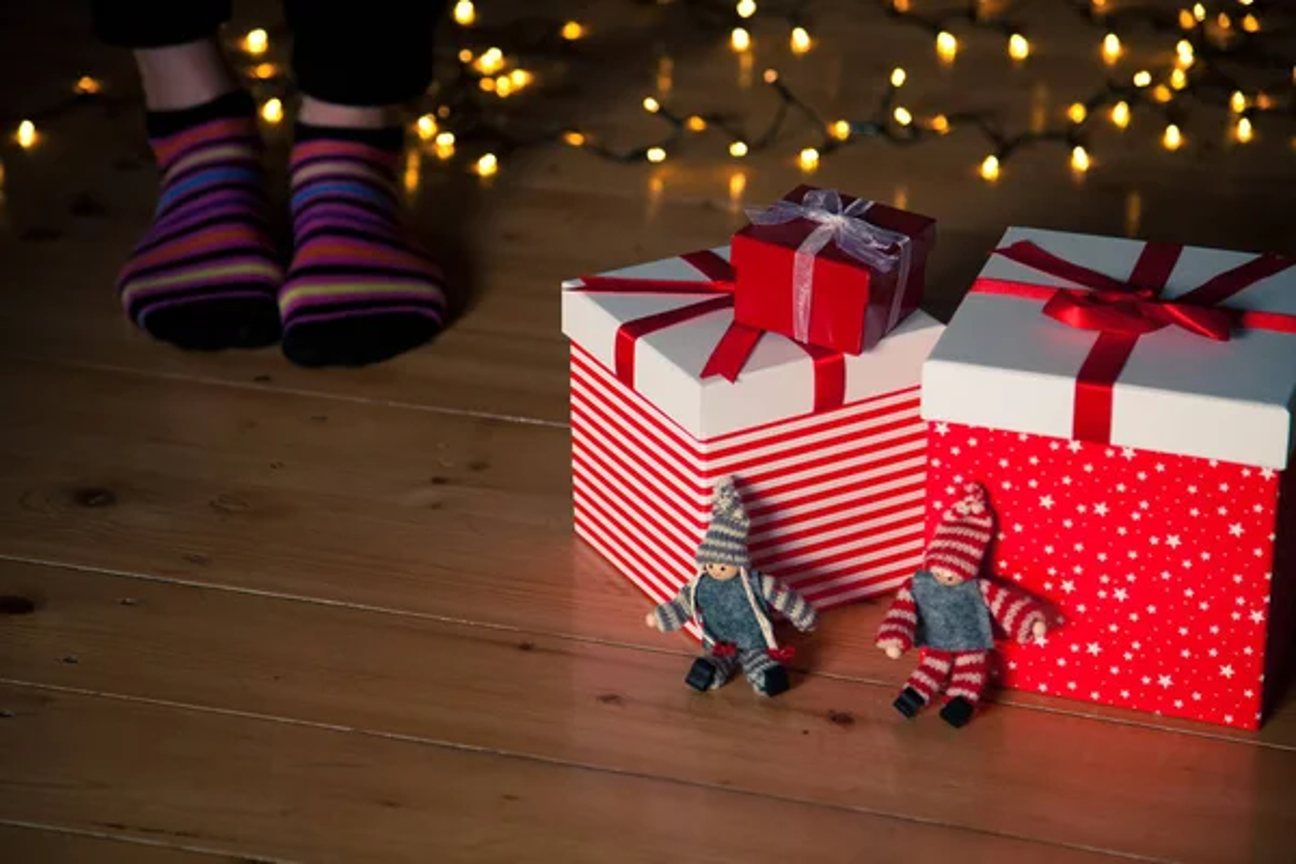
Determine whether the gnome figurine at x=955, y=616 is narrower than 0.2 m.
(A) No
(B) Yes
Answer: (B)
The white lid with red ribbon at x=718, y=351 or the striped sock at x=206, y=234, farther from camera?
(A) the striped sock
(B) the white lid with red ribbon
Answer: (A)
What is the maximum extent of the gnome figurine at x=955, y=616? Round it.
Answer: 0.1 m
Does the gift box at x=739, y=428 surpass 0.065 m in width?
(A) Yes
(B) No
Answer: (A)
What's the camera depth reading for the gift box at x=739, y=428?
(A) 0.7 m
(B) 1.4 m
Answer: (B)
I'd like the distance from the camera to the gnome figurine at x=955, y=616.
(A) 0.5 m
(B) 0.8 m
(C) 1.4 m
Answer: (C)
